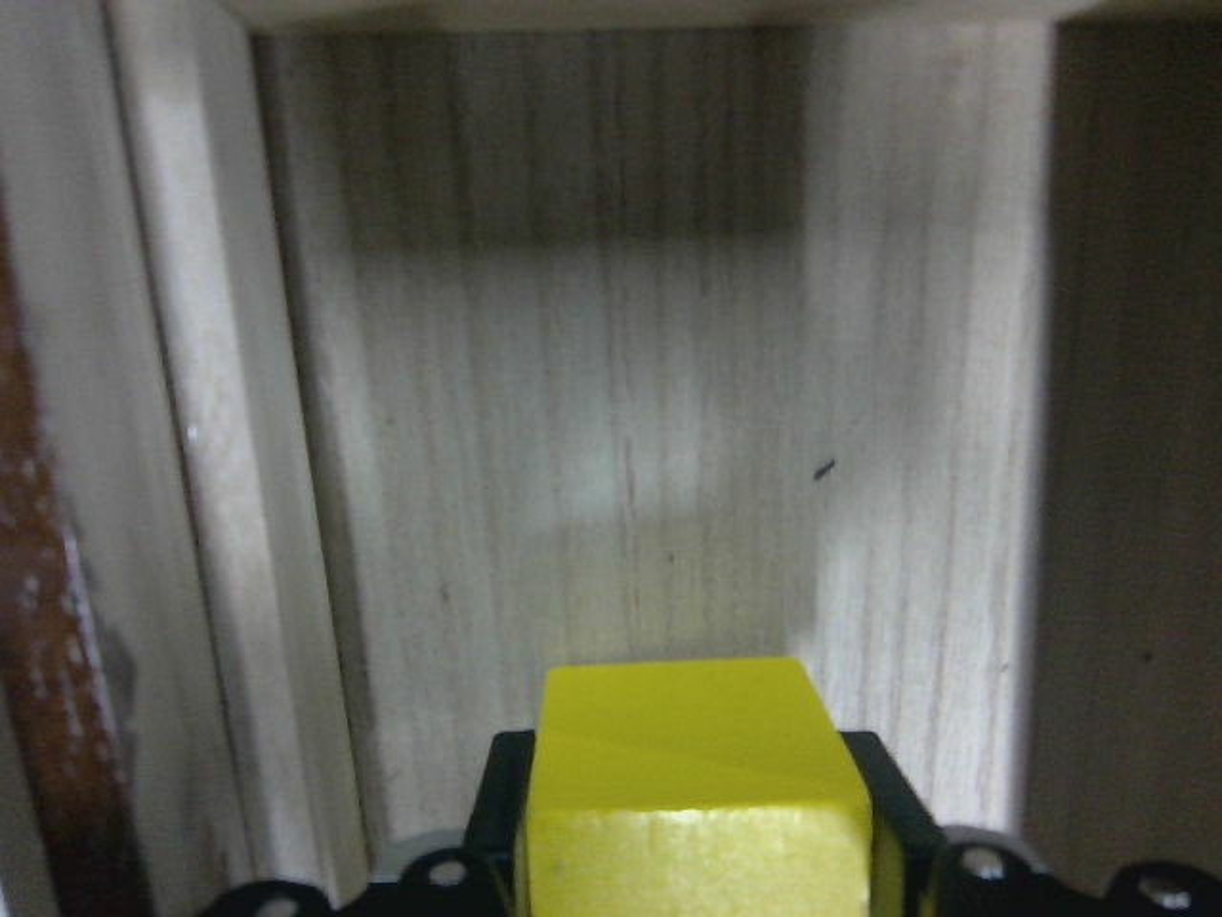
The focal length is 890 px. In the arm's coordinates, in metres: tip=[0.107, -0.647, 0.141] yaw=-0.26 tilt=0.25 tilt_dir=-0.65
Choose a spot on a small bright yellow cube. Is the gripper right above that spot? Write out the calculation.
Small bright yellow cube: pixel (697, 791)
Where the gripper would land: (658, 732)
Offset right in the picture ≈ -0.008 m (measured in the arm's xy plane; from this camera angle, the point appears right of the landing spot)
Offset up in the picture ≈ 0.017 m (measured in the arm's xy plane; from this camera angle, the point appears below the landing spot)
Picture right, in the arm's axes = (cos(yaw), sin(yaw)) = (cos(-0.26), sin(-0.26)) = (0.966, -0.257)
Picture up, in the arm's axes = (-sin(yaw), cos(yaw)) = (0.257, 0.966)
Move = offset right × picture right + offset up × picture up = -0.008 × (0.966, -0.257) + 0.017 × (0.257, 0.966) = (-0.003, 0.018) m
Goal = tip + move = (0.107, -0.647) + (-0.003, 0.018) = (0.104, -0.629) m
Distance to move = √((-0.003)² + 0.018²) = 0.018 m
Lined up (within 0.02 m)? 0.018 < 0.02, so yes
